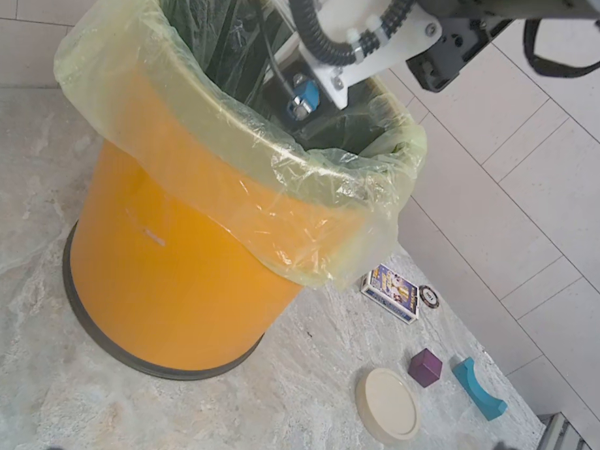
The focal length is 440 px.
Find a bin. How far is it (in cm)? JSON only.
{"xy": [230, 213], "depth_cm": 27.7}
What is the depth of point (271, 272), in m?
0.33
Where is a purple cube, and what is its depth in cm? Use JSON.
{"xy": [426, 366], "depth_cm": 56.2}
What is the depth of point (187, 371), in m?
0.41
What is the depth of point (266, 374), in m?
0.46
